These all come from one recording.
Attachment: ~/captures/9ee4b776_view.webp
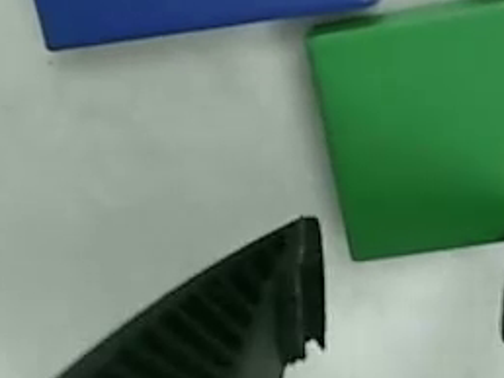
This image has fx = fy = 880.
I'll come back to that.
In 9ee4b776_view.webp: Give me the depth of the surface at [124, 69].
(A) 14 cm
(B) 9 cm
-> A
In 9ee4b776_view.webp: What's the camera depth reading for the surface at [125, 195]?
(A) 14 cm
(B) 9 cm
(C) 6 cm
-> A
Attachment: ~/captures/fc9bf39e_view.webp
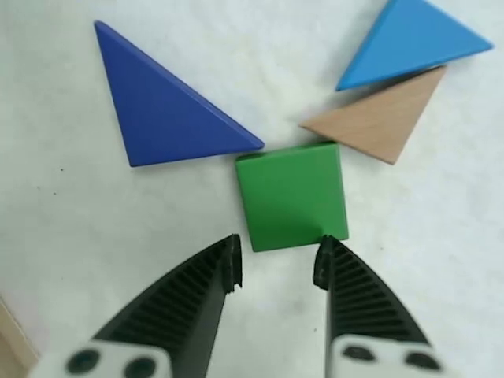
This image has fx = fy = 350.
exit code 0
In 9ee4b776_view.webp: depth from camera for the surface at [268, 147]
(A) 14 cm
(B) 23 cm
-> A
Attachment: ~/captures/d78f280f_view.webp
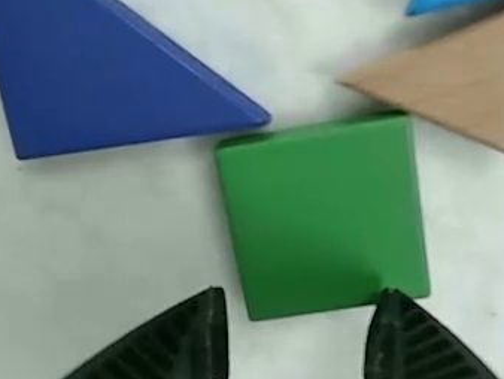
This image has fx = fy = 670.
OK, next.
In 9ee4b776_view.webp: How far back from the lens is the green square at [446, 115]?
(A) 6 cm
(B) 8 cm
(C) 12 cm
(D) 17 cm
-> C
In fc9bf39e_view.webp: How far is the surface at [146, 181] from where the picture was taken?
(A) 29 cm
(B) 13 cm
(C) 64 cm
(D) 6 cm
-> B
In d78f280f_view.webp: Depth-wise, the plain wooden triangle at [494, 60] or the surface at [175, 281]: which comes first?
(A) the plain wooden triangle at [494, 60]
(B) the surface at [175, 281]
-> A
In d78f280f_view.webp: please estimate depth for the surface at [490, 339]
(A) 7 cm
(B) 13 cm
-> B
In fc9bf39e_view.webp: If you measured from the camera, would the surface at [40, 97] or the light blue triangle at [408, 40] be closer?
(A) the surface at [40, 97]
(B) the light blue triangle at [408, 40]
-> B
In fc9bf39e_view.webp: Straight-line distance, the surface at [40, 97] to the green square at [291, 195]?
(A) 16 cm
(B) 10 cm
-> B
